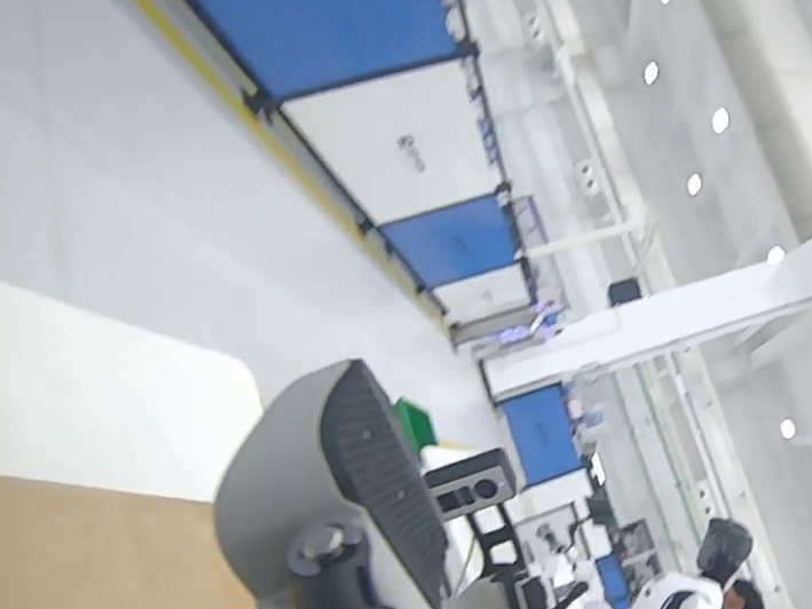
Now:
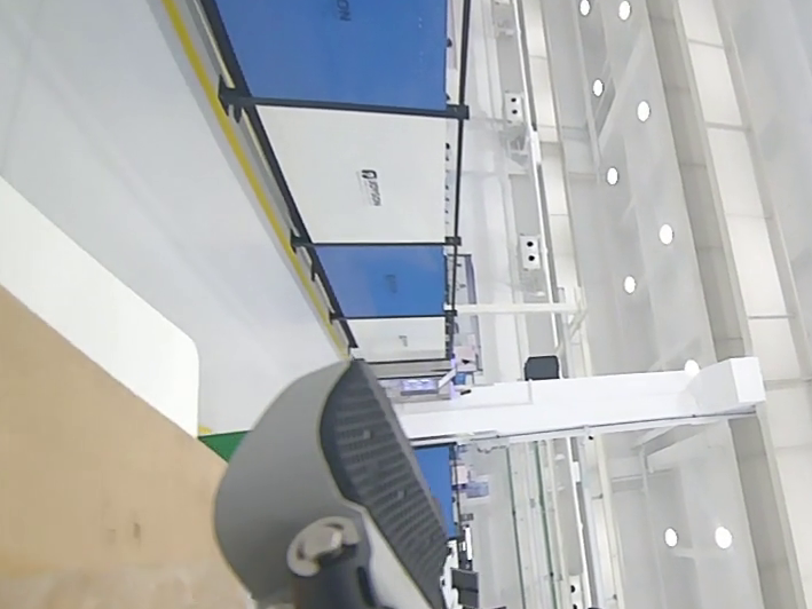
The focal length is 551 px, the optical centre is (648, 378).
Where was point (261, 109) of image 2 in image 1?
[289, 105]
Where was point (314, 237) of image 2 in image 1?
[378, 218]
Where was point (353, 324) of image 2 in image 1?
[439, 292]
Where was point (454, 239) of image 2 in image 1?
[504, 185]
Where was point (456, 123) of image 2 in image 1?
[470, 62]
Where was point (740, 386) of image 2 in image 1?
out of view
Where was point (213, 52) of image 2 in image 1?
[227, 63]
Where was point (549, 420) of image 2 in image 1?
[643, 341]
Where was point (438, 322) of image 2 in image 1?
[514, 270]
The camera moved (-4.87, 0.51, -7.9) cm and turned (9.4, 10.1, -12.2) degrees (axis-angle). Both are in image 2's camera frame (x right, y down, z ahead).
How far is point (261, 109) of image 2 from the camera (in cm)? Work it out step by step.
Same point in image 1: (289, 105)
Lens distortion: too large to triangulate
Depth by eye ≈ 260.1 cm
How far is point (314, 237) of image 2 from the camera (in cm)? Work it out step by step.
Same point in image 1: (378, 218)
Lens distortion: too large to triangulate
Depth by eye ≈ 362.9 cm
